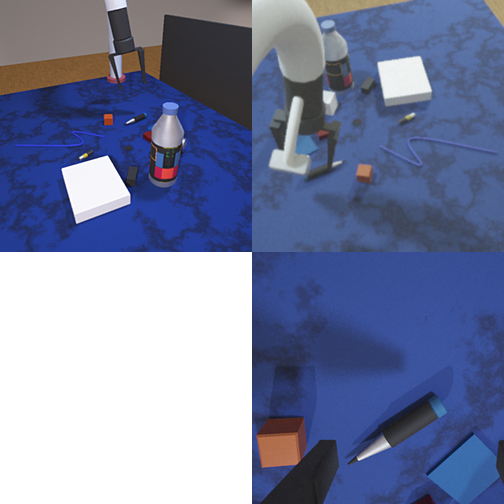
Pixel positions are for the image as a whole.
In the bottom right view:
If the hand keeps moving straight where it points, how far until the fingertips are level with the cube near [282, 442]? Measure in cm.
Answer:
Around 6.2 cm.
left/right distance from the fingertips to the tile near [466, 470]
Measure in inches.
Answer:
1.9 in right.
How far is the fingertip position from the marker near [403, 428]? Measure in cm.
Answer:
Around 9.9 cm.
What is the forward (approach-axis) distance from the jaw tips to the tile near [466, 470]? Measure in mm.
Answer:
Around 114 mm.
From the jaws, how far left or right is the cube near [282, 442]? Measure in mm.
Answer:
97 mm left.
